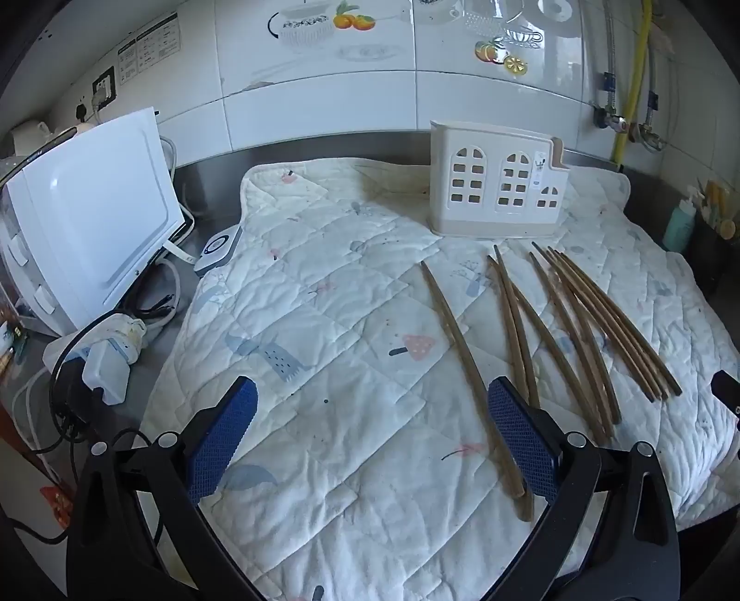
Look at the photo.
As far as I can tell, the spot at pixel (553, 416) is 165 mm from the camera.
The spot at pixel (512, 405) and the spot at pixel (224, 381) sit about 206 mm from each other.
Along the camera's viewing axis, the spot at pixel (224, 381) is 201 mm out.
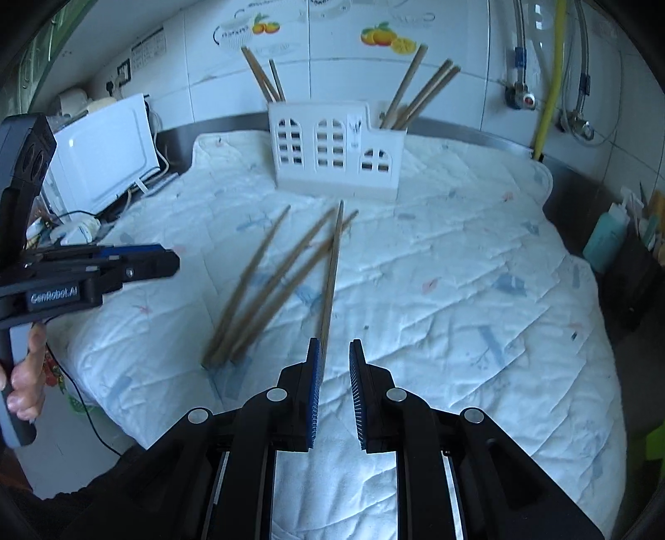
As far as I can tell, the spot at pixel (357, 72) is 353 mm from the camera.
The spot at pixel (494, 173) and the spot at pixel (357, 72) sit about 315 mm from each other.
Along the camera's viewing axis, the spot at pixel (450, 315) is 204 mm out.
